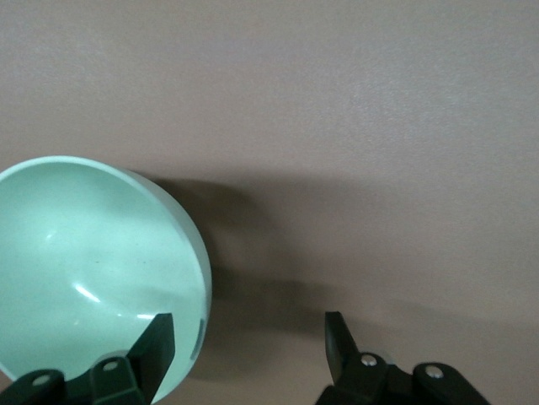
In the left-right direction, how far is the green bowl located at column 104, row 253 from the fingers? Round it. left: 9 centimetres
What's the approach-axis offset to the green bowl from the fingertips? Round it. about 4 centimetres
